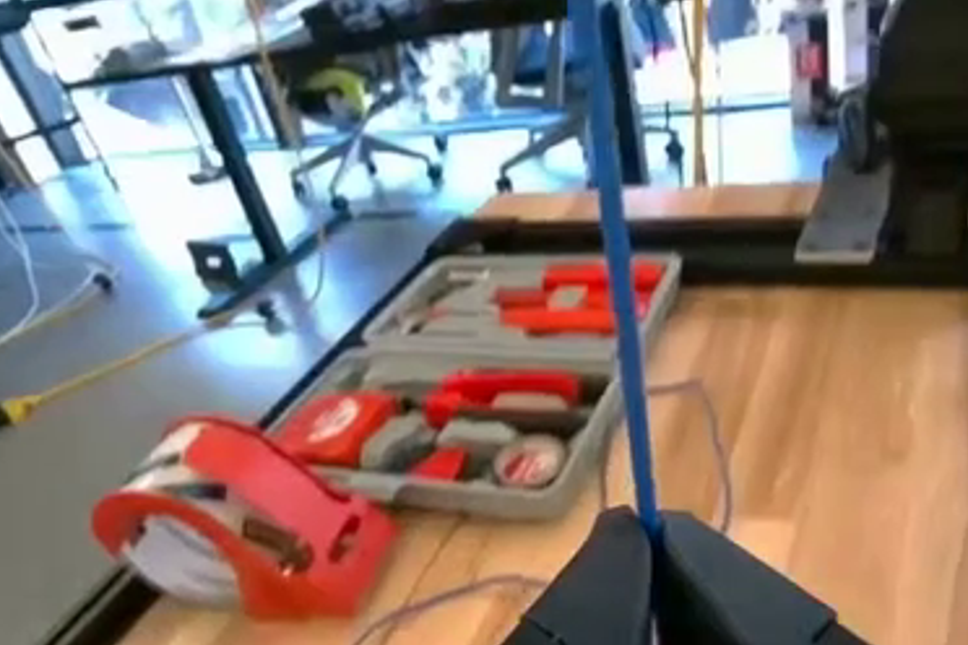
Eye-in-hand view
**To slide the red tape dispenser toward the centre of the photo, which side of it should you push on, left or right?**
Left

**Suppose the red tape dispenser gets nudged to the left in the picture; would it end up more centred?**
No

